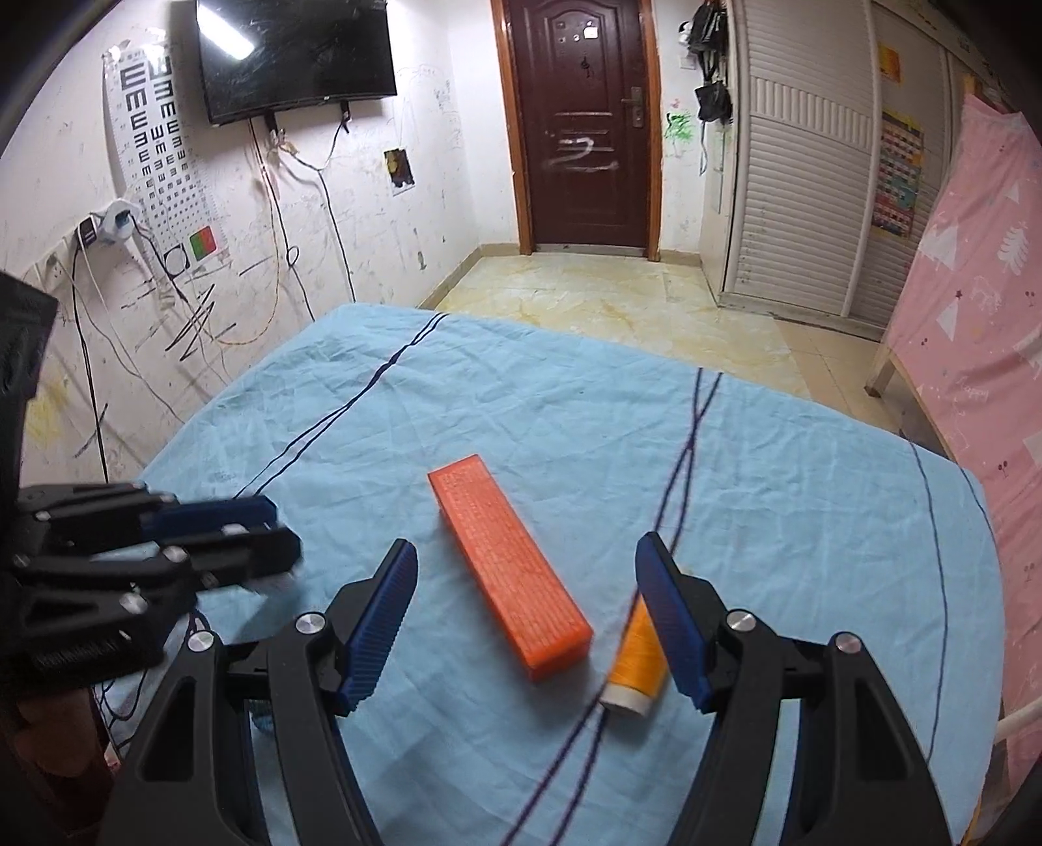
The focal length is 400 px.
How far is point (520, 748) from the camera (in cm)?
10.6
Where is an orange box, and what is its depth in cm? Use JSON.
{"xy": [512, 575], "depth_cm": 13.0}
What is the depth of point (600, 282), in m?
2.052
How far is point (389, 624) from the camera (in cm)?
9.2
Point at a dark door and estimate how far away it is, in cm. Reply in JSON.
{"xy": [582, 123], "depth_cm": 176.8}
